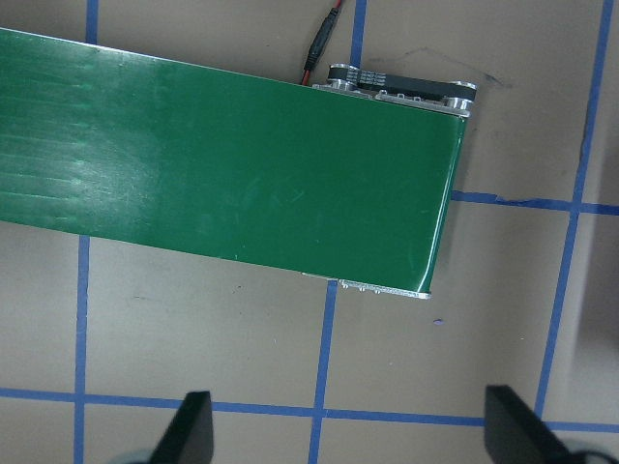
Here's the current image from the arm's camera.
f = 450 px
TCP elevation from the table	29.3 cm
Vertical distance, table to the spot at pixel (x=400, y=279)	7.2 cm
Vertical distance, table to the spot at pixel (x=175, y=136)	7.0 cm
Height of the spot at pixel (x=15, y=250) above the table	0.0 cm
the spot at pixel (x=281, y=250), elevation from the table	7.3 cm
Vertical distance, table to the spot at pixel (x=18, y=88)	6.9 cm
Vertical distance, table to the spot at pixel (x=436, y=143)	7.1 cm
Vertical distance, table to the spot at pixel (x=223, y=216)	7.2 cm
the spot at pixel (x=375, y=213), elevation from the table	7.0 cm
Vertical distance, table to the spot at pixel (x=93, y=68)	7.0 cm
